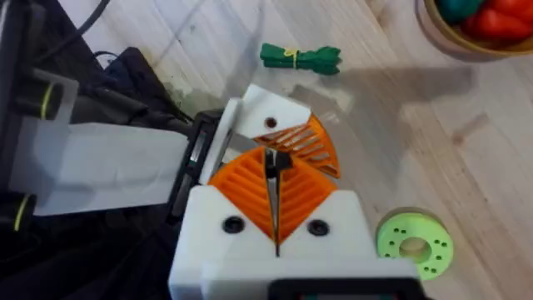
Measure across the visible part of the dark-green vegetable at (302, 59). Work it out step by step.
Real span: about 9.9 cm
Edge pixels: (260, 57), (340, 61)
Span in the image = sqrt((340 - 260)^2 + (61 - 57)^2) = 80 px
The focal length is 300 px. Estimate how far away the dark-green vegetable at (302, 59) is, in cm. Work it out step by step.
Depth = focal length * real span / span in the image = 300 * 9.9 / 80 = 37.1 cm
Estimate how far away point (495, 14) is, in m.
0.282
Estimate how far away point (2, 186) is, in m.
0.149
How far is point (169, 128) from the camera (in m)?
0.248
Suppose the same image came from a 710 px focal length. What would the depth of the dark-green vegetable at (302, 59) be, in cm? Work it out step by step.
Depth = focal length * real span / span in the image = 710 * 9.9 / 80 = 87.9 cm
